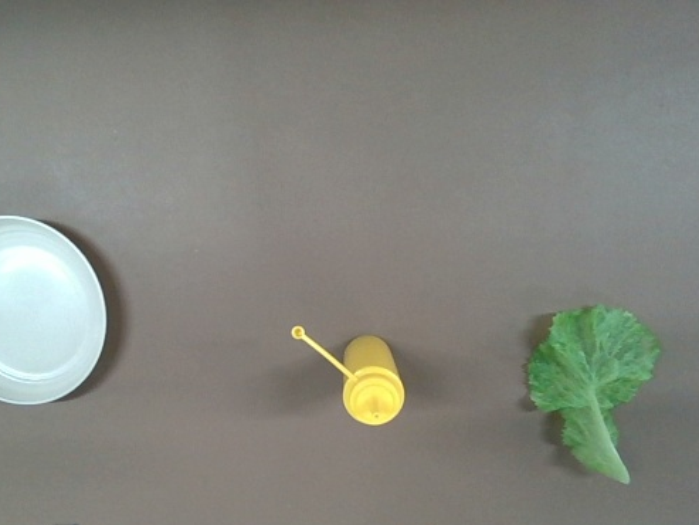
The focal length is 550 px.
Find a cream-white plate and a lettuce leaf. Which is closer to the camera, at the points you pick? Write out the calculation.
Cream-white plate: at (16, 305), depth ≈ 58.6 cm
Lettuce leaf: at (599, 354), depth ≈ 51.7 cm
Depths: 51.7 < 58.6
Closer to the camera: lettuce leaf
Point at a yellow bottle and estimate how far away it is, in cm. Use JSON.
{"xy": [372, 389], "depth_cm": 41.7}
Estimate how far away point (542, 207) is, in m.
0.516
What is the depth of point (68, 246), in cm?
55.2
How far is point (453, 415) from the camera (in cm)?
56.4
